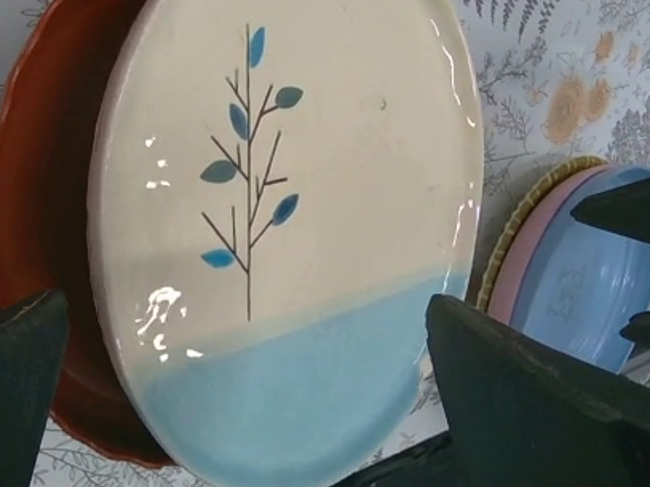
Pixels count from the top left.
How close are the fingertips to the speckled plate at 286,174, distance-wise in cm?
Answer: 6.9 cm
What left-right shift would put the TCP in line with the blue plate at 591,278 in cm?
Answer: 25.0 cm to the right
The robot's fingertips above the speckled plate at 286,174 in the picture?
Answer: no
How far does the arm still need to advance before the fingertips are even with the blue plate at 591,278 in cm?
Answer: 18.4 cm
